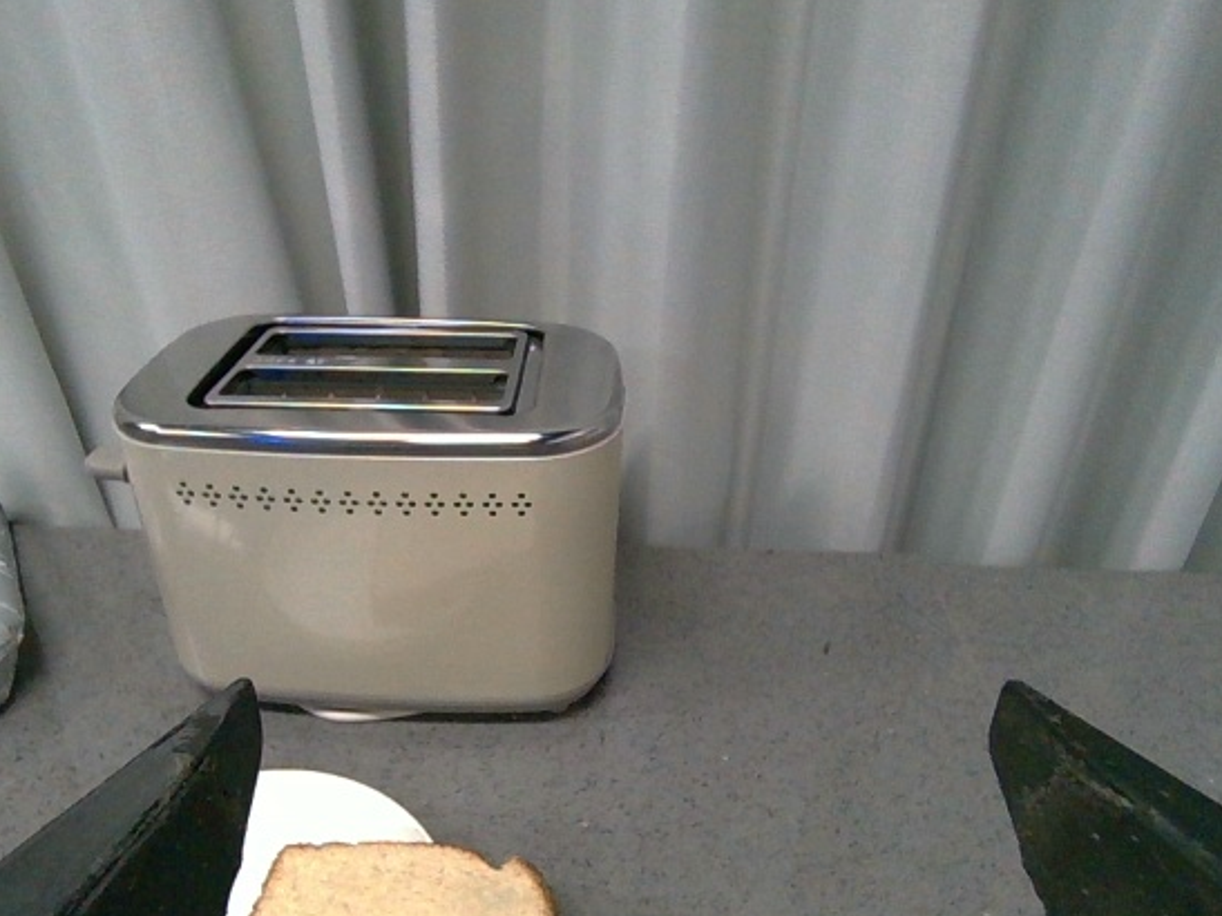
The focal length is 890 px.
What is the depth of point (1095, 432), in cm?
60.2
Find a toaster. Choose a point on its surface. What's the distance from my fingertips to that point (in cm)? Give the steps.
Where the fingertips would meet: at (604, 704), depth ≈ 10.0 cm
Toaster: at (378, 499), depth ≈ 41.0 cm
Forward = object depth - fingertip depth = 41.0 - 10.0 = 31.0 cm
Right of the fingertips ≈ -8.0 cm
Down from the fingertips ≈ -2.5 cm
Distance = √(forward² + right² + down²) = √(31.0² + (-8.0)² + (-2.5)²) = 32.1 cm
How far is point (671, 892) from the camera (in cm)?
39.7
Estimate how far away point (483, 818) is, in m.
0.435
